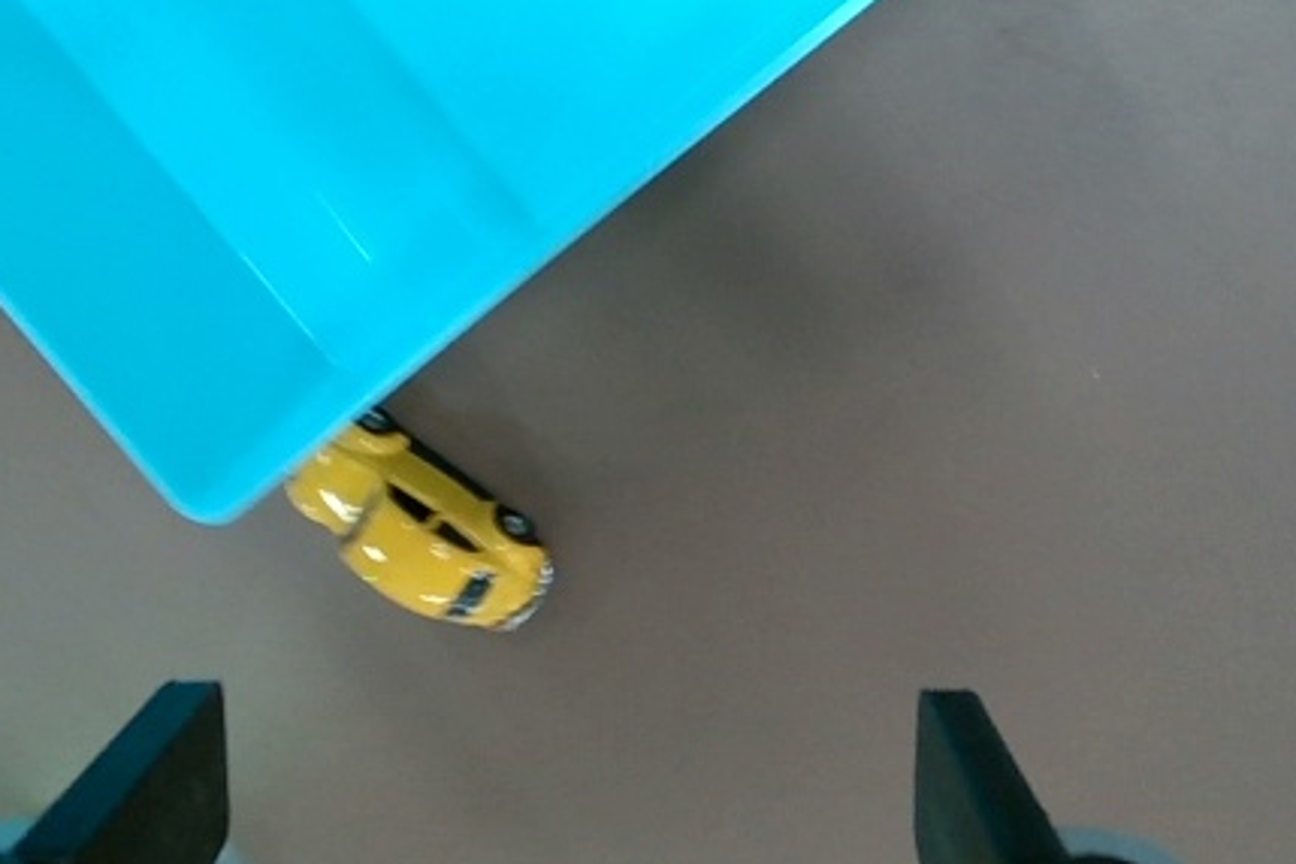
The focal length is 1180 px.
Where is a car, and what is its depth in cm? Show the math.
Location: (421, 542)
Edge pixels: (379, 590), (462, 475)
Size in pixels = sqrt((462 - 379)^2 + (590 - 475)^2) = 142 px
Physical size: about 5.2 cm
Distance = focal length * physical size / size in pixels = 1180 * 5.2 / 142 = 43.2 cm
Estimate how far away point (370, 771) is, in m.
0.517
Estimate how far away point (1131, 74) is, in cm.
37.3
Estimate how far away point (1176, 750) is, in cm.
43.5
